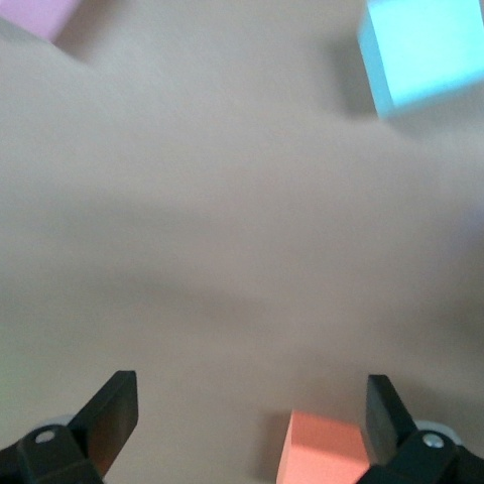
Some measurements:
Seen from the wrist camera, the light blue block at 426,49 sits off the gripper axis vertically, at 17.2 centimeters up.
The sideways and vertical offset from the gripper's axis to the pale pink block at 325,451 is 4.5 centimeters to the right and 9.6 centimeters down.
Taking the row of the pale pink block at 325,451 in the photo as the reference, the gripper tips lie above it.
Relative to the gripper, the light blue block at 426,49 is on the right.
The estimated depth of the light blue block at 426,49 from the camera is 22.9 centimeters.
